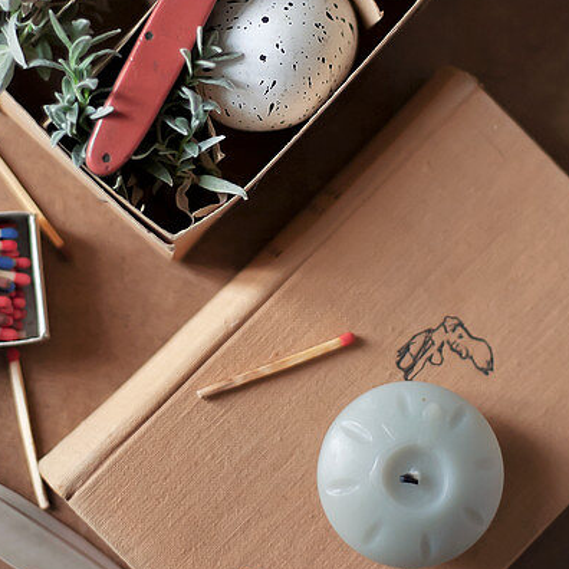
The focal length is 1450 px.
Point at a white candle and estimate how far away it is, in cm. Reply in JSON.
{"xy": [410, 474], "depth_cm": 35.6}
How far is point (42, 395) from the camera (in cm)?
39.6
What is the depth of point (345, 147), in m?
0.405
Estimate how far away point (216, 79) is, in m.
0.349
